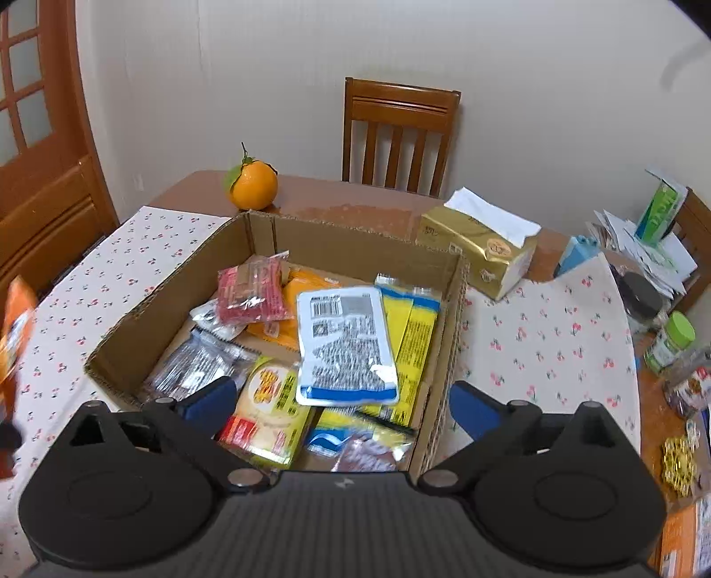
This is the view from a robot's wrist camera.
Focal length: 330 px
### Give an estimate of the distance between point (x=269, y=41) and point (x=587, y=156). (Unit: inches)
Approximately 48.5 in.

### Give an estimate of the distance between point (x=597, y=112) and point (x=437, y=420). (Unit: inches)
Approximately 48.1 in.

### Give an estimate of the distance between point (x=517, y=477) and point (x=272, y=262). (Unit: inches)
Approximately 11.1 in.

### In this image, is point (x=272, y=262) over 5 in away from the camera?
yep

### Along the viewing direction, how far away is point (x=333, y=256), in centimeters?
Approximately 36.3 cm.

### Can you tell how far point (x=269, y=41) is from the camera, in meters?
The depth is 0.914 m.

